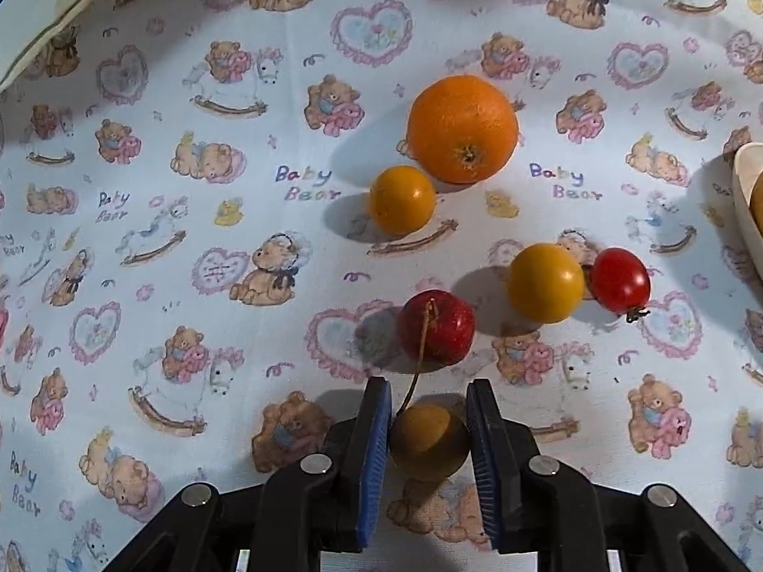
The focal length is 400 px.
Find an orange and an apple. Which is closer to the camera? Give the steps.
Orange: at (463, 126), depth ≈ 15.5 cm
Apple: at (452, 320), depth ≈ 12.8 cm
Compare the depths: 12.8 < 15.5
Closer: apple
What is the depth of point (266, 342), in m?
0.142
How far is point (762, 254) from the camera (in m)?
0.141
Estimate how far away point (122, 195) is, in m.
0.189
